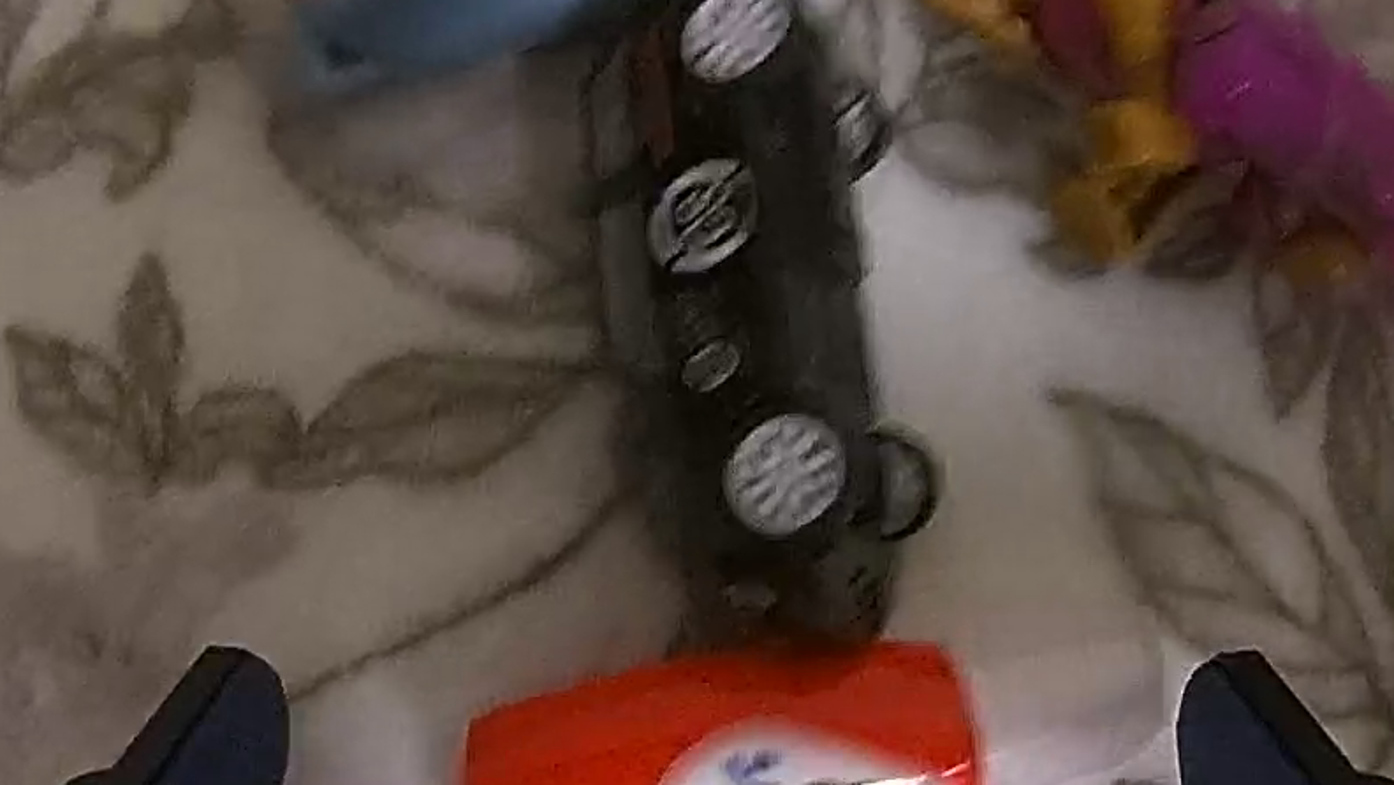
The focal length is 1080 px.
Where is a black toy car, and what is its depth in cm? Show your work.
Pixel: (726, 141)
Edges: (607, 319), (859, 285)
Span in the image = √((859 - 607)² + (319 - 285)²) = 254 px
True span ≈ 2.5 cm
Distance from the camera = focal length × true span / span in the image = 1080 × 2.5 / 254 = 10.6 cm
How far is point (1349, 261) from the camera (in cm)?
11.8
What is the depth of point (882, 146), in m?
0.13
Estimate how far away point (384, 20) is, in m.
0.12
